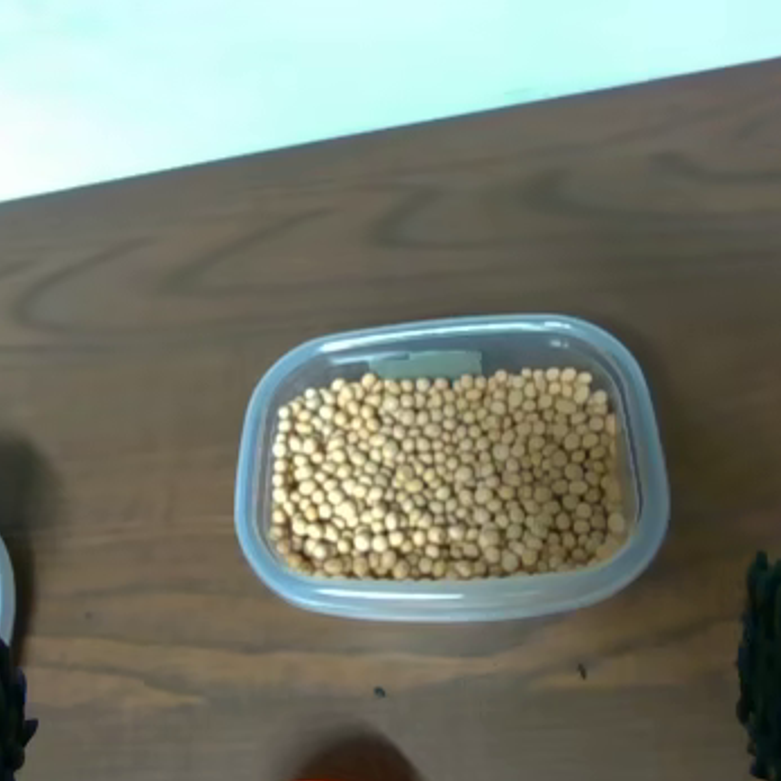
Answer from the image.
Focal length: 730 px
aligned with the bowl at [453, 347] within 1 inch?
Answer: no
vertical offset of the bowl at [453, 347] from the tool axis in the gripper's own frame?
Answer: down: 0.036 meters
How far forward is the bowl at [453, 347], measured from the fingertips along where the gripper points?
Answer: approx. 0.219 meters
